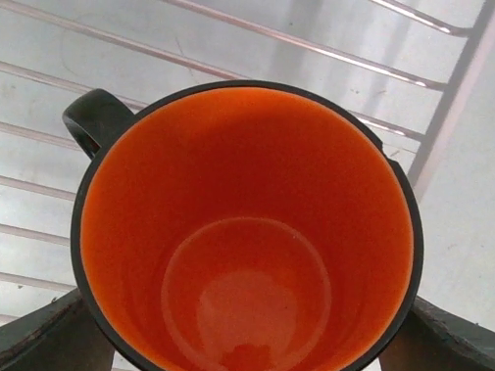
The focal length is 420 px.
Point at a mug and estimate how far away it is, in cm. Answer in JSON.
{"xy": [247, 227], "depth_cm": 14.6}
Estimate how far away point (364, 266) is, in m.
0.12
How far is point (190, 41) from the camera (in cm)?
21.1
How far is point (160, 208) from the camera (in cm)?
12.5
